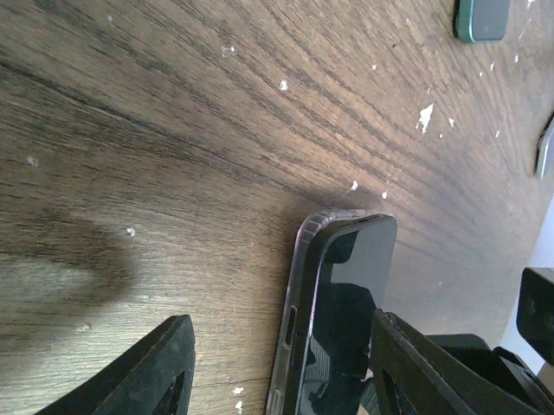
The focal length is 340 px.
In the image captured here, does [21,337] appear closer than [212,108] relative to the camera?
Yes

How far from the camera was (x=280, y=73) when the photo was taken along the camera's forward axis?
12.1 centimetres

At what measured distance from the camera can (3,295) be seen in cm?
8.0

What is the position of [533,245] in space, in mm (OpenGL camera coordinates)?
(479, -66, -634)

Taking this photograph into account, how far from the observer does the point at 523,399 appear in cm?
17.0

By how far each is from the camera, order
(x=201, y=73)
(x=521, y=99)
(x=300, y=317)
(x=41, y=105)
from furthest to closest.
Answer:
(x=521, y=99) > (x=300, y=317) > (x=201, y=73) > (x=41, y=105)

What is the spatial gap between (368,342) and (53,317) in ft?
0.47

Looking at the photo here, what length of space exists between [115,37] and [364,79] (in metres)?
0.11

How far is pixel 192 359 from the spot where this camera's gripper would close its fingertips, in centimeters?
2.6

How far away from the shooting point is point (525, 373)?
7.53 inches

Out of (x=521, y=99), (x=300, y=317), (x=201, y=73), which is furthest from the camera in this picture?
(x=521, y=99)

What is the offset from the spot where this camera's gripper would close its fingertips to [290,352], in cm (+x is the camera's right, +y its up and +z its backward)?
(0.4, -2.4, -4.5)

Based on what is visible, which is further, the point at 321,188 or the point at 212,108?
the point at 321,188

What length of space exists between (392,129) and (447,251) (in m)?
0.16

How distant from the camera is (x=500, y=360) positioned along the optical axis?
0.637ft

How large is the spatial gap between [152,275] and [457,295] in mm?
346

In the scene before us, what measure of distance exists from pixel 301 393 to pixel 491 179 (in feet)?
1.00

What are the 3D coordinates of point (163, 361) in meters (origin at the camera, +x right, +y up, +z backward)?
(-0.025, -0.032, -0.071)

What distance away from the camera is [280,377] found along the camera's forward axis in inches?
5.71

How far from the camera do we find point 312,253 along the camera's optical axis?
0.436 feet

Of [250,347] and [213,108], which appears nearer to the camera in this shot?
[213,108]

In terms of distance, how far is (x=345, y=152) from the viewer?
16.0 centimetres

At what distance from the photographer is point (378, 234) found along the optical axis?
159mm

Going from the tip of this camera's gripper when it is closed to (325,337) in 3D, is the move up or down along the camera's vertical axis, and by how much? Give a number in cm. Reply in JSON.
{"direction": "down", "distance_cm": 1.9}

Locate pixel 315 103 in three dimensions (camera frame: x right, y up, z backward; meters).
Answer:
(0.014, 0.044, -0.137)

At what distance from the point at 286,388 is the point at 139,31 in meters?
0.14

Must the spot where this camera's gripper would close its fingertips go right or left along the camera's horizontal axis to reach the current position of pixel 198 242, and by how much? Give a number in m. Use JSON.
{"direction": "left", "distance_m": 0.028}
